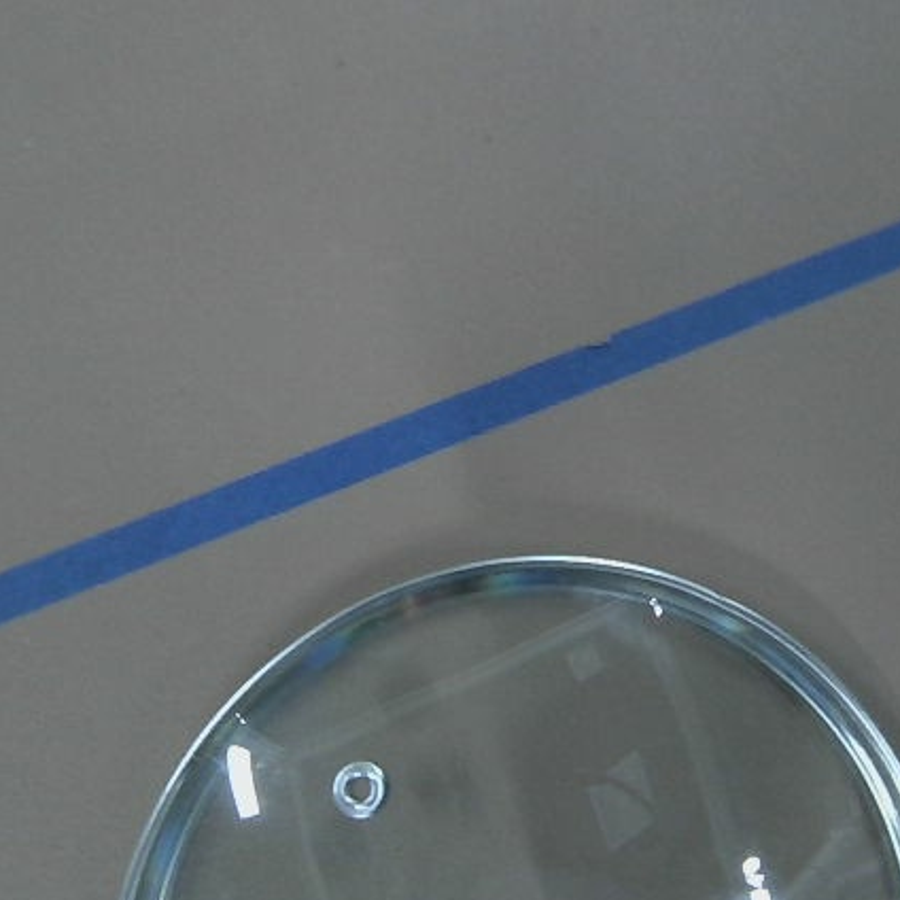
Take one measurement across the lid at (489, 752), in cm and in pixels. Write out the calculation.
Real span ≈ 15.3 cm
Endpoints: (189, 752), (892, 752)
Span in pixels = 892 − 189 = 703 px
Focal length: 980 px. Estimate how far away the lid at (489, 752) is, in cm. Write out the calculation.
Distance from the camera = focal length × real span ÷ span in pixels = 980 × 15.3 ÷ 703 = 21.3 cm
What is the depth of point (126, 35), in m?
0.217
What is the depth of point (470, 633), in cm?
21.5
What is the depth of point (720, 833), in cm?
21.5
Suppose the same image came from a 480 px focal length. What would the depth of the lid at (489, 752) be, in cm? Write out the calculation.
Distance from the camera = focal length × real span ÷ span in pixels = 480 × 15.3 ÷ 703 = 10.4 cm
